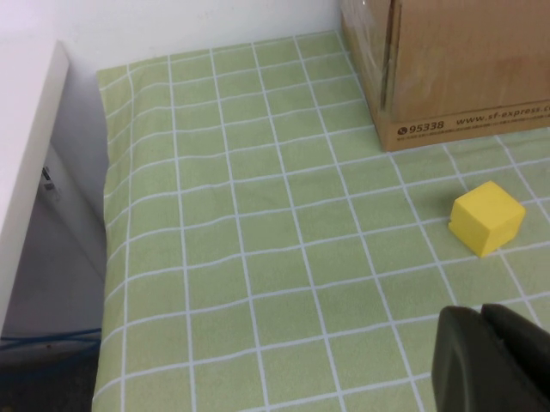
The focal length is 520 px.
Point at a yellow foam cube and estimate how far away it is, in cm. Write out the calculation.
Location: (487, 217)
Edges: (462, 194), (509, 241)
Size in pixels = √((509 − 462)² + (241 − 194)²) = 66 px
Physical size ≈ 5.1 cm
Distance = focal length × physical size / size in pixels = 520 × 5.1 / 66 = 40.2 cm
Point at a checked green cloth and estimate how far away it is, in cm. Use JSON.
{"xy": [259, 258], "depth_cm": 42.0}
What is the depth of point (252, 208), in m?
0.455
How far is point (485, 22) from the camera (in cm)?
37.4
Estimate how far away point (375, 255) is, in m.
0.412
